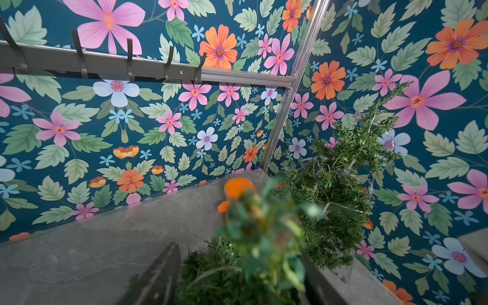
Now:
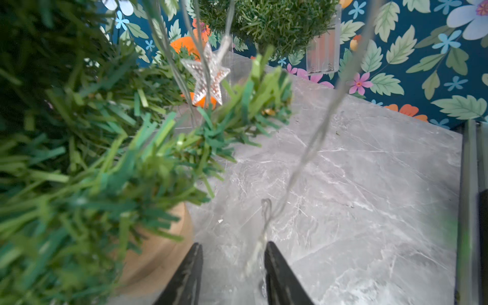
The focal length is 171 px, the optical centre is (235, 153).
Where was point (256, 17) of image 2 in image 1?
hidden
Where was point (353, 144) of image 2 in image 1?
out of view
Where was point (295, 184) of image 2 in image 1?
out of view
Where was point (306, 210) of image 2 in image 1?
out of view
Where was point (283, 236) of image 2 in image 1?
out of view
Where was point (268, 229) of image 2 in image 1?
out of view
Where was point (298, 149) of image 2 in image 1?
out of view
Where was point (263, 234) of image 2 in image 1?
out of view
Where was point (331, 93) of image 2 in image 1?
hidden
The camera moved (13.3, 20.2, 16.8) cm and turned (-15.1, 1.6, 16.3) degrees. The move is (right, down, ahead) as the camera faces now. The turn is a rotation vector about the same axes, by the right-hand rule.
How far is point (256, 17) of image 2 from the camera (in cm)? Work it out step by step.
In image 1: hidden, so can't triangulate
Estimated depth ≈ 21.9 cm
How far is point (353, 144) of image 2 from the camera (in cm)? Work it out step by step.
In image 1: out of view, so can't triangulate
Estimated depth ≈ 33.0 cm
